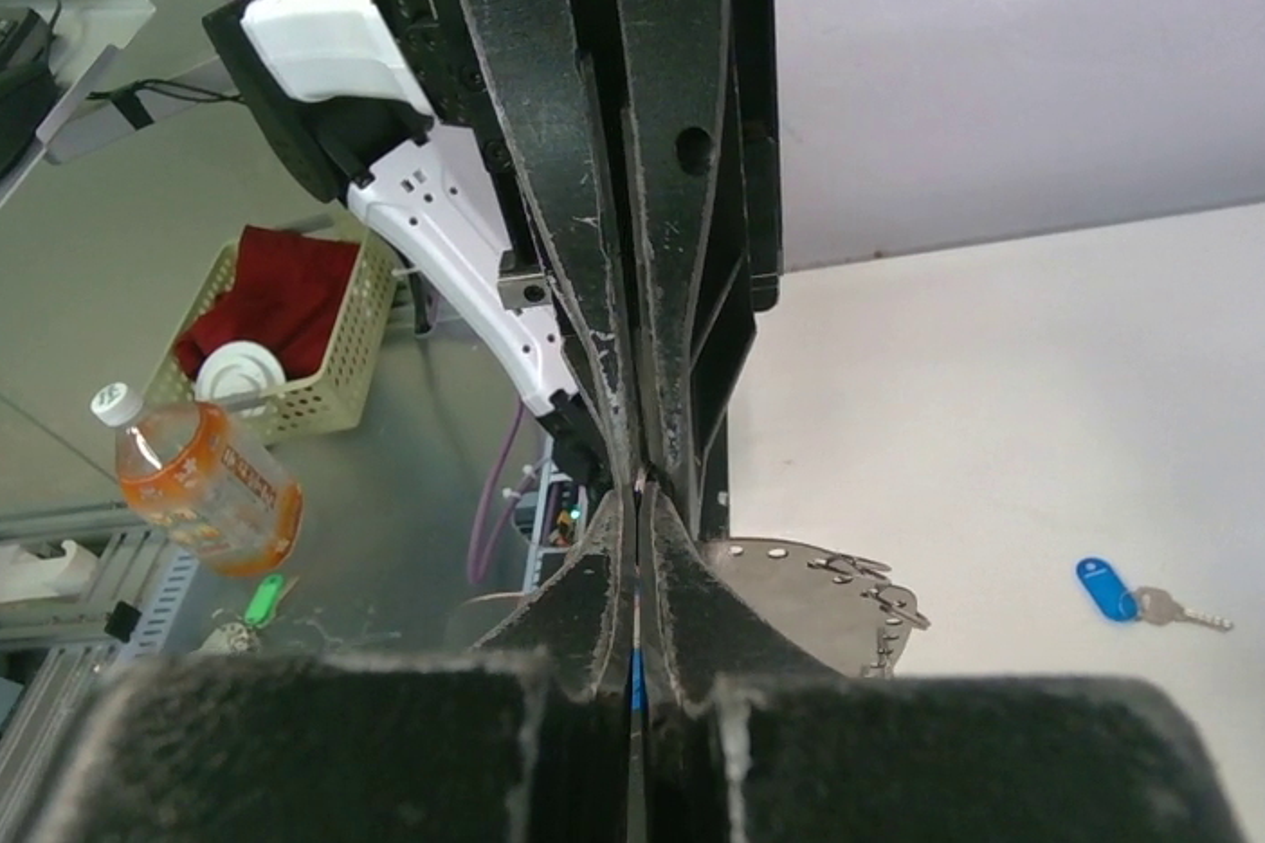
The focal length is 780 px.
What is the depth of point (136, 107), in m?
0.66
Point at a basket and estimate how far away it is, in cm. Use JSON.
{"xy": [312, 404], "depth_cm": 74.9}
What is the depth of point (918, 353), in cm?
67.7
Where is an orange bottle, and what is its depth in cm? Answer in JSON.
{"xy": [208, 485], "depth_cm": 60.8}
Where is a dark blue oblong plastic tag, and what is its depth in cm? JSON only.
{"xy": [1103, 584], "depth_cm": 50.9}
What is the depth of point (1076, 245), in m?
0.71
